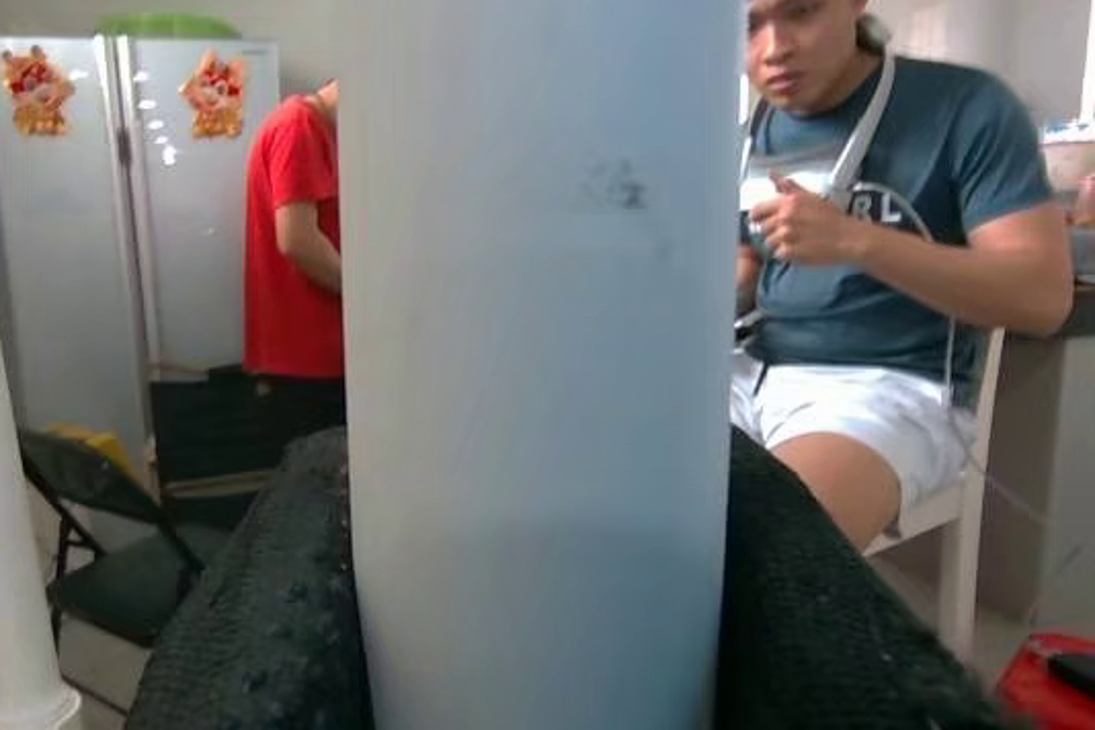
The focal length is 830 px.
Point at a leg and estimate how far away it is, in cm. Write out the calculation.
Position in the image: (542, 396)
Opposite edges: (349, 373), (726, 373)
Size in pixels = 726 − 349 = 377 px
Physical size ≈ 2.9 cm
Depth = focal length × physical size ÷ size in pixels = 830 × 2.9 ÷ 377 = 6.4 cm
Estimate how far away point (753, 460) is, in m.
0.075
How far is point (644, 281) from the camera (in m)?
0.060
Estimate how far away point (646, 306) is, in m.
0.061
